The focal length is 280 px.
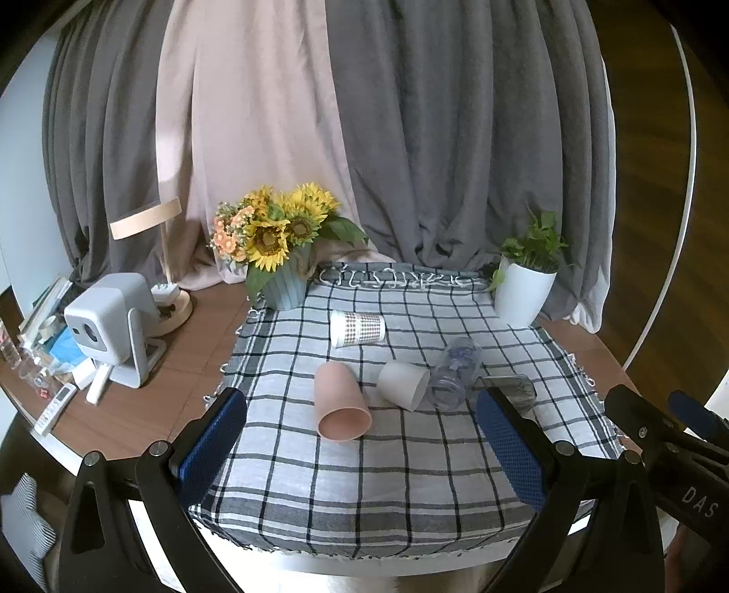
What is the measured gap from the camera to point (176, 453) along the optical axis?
6.2 cm

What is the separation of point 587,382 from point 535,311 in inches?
8.26

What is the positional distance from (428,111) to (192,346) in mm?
707

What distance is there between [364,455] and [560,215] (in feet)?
2.158

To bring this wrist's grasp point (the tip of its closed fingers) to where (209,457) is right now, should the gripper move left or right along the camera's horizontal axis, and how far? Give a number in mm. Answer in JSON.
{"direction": "left", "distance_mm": 49}

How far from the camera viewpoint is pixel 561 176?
0.475m

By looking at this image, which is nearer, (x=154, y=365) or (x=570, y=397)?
(x=570, y=397)

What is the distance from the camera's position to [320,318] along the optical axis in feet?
1.970

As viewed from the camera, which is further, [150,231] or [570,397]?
[150,231]

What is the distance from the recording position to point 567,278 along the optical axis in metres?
0.560

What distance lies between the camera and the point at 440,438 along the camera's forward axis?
1.185ft

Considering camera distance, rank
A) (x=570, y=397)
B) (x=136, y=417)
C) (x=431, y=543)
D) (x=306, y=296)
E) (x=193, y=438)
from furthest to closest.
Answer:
1. (x=306, y=296)
2. (x=570, y=397)
3. (x=136, y=417)
4. (x=431, y=543)
5. (x=193, y=438)

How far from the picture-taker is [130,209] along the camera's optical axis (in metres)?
0.579

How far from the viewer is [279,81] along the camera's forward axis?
0.448m

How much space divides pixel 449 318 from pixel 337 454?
395mm

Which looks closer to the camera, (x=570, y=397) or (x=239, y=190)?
(x=570, y=397)

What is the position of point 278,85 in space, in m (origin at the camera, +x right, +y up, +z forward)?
(-0.182, 0.494, 0.453)

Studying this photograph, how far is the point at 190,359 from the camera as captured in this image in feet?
1.572

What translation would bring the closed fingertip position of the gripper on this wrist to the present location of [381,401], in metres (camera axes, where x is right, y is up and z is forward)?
(0.031, -0.107, 0.288)

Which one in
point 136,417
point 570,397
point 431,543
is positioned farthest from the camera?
point 570,397

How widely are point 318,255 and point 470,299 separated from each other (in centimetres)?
40.4

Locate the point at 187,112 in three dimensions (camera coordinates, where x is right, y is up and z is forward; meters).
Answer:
(-0.427, 0.483, 0.463)

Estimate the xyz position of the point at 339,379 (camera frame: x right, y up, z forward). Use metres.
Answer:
(-0.030, -0.096, 0.377)

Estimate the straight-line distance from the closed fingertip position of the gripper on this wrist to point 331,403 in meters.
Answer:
0.223

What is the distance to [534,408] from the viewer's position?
1.286 ft

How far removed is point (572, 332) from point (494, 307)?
0.236 metres

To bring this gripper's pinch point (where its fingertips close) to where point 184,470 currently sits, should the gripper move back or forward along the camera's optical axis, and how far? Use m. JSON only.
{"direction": "back", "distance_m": 0.072}
